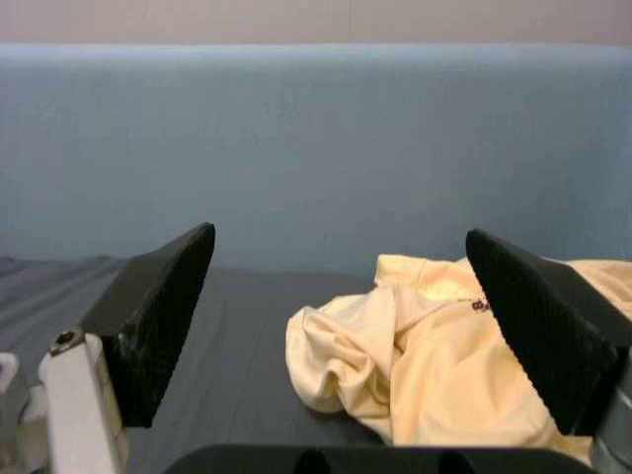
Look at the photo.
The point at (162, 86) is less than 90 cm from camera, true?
yes
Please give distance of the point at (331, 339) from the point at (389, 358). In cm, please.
6.5 cm
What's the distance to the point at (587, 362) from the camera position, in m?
0.075 m
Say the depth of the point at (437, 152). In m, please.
0.669 m
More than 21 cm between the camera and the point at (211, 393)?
yes
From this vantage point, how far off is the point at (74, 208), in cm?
72.3 cm
